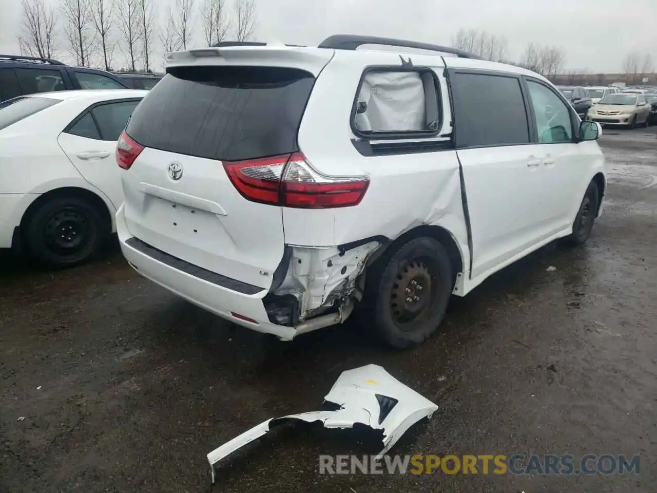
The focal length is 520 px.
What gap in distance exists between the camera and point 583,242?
19.2 ft

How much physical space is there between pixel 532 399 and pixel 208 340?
210 cm

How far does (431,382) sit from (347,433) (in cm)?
74

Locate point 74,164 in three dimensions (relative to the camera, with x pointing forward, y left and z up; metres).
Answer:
(4.64, 2.28, 0.73)

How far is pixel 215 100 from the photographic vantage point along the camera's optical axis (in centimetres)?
292

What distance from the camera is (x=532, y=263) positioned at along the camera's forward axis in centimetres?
529

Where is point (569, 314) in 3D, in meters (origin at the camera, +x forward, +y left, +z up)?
(4.12, -1.92, -0.54)

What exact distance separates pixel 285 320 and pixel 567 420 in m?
1.63

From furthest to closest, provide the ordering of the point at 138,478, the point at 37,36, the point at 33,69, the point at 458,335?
1. the point at 37,36
2. the point at 33,69
3. the point at 458,335
4. the point at 138,478

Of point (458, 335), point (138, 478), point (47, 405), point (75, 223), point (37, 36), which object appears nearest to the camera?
point (138, 478)

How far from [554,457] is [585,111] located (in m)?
22.4

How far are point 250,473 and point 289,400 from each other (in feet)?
1.91

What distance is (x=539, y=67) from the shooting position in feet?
236

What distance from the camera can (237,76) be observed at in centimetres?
290

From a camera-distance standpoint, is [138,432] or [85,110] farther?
[85,110]

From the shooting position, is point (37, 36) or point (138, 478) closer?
point (138, 478)

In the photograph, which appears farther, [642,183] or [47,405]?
[642,183]

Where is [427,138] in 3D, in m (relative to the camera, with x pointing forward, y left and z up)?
(3.23, -0.62, 0.67)

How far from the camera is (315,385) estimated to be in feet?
10.1

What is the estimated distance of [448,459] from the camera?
2.51 m

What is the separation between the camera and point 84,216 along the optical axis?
479 centimetres

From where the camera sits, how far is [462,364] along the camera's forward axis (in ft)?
11.0

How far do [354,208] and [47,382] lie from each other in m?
2.08
